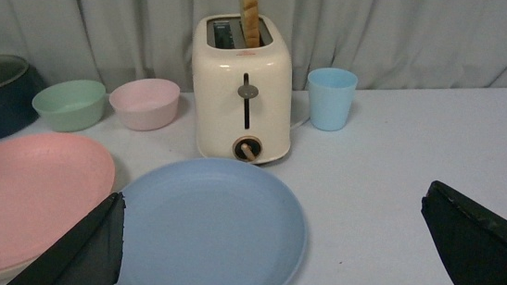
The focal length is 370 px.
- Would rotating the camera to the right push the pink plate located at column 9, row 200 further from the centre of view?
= yes
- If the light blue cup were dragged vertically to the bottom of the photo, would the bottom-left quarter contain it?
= no
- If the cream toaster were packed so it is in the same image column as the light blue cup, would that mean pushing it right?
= yes
